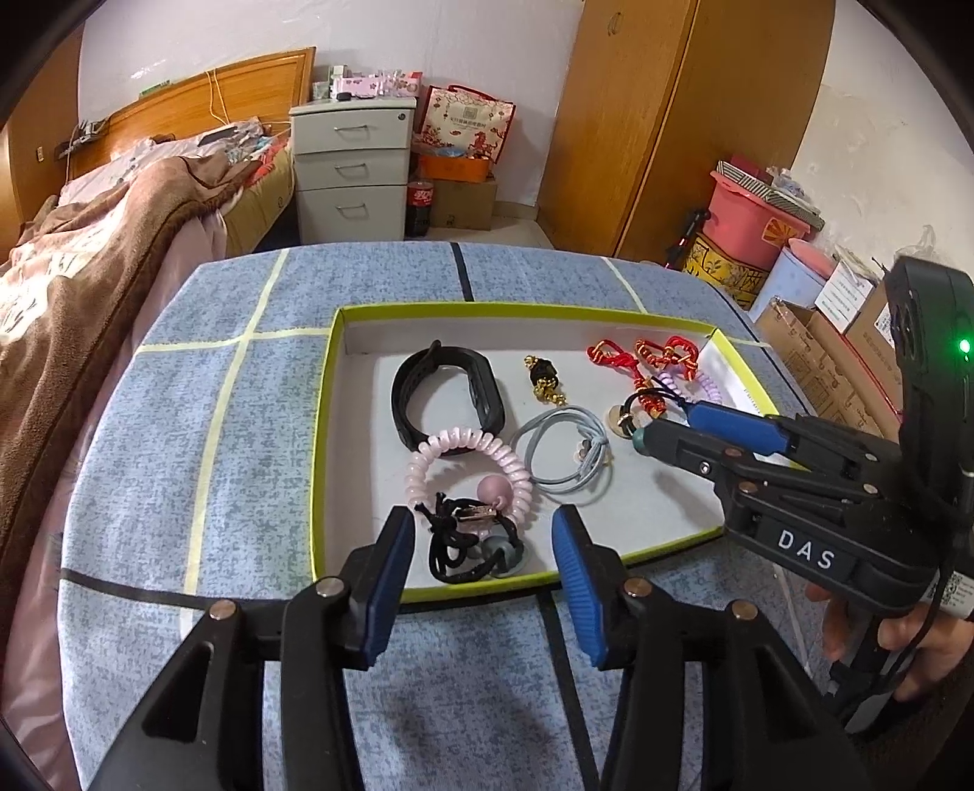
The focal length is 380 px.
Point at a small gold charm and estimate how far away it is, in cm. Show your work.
Position in the image: (542, 375)
Edges: (536, 356), (552, 403)
Apparent size = sqrt((552 - 536)^2 + (403 - 356)^2) = 50 px
Physical size: about 2.9 cm
Depth = focal length * physical size / apparent size = 380 * 2.9 / 50 = 22.0 cm
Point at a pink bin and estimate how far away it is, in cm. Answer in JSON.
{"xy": [746, 226], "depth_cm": 71.7}
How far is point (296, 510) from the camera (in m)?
0.15
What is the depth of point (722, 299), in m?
0.36
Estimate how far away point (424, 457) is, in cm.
15.7
